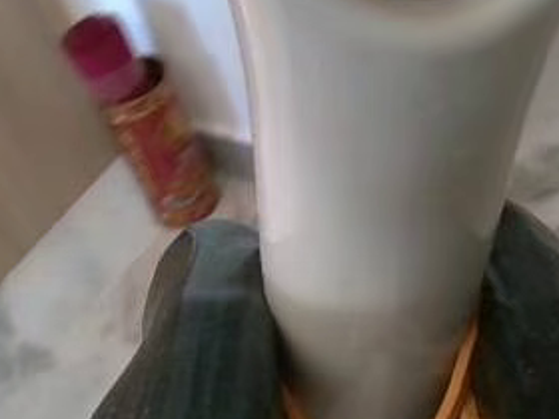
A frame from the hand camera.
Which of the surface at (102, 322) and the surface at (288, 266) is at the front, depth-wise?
the surface at (288, 266)
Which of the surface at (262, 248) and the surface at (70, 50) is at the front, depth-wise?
the surface at (262, 248)
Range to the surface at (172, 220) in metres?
1.171 meters
